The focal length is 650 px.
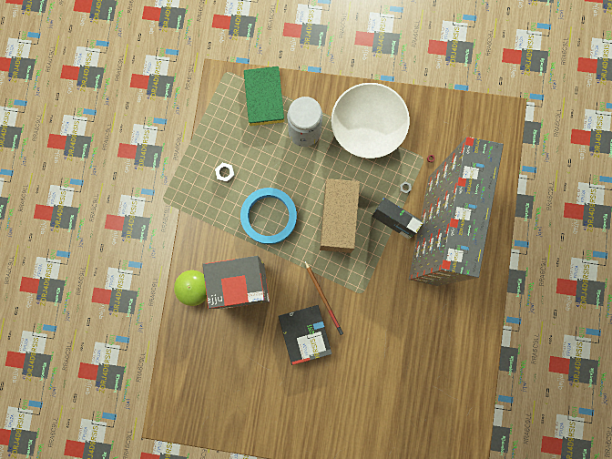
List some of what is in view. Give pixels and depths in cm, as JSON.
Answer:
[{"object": "sponge", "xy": [263, 96], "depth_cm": 122.0}, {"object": "box", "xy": [304, 334], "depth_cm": 116.4}]

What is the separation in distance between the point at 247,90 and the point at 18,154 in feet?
3.368

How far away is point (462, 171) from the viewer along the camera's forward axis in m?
0.942

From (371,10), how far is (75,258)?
115.0cm

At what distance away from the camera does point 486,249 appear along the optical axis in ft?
3.978

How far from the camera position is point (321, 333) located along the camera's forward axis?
1164mm

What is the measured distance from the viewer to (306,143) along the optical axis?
120.3 cm

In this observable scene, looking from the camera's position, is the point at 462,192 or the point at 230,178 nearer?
the point at 462,192

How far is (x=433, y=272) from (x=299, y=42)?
118.2cm

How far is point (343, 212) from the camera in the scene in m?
1.135

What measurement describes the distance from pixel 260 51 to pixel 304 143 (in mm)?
858

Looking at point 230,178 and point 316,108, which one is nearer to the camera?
point 316,108

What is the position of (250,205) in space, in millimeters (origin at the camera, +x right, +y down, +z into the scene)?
(-101, -44, 1198)

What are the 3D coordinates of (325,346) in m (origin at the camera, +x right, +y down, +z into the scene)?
(0.034, 0.207, 1.161)

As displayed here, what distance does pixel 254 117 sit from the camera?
121.4 cm

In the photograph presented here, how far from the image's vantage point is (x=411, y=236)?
117.3 centimetres

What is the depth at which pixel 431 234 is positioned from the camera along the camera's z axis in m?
1.066

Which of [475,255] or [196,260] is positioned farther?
[196,260]
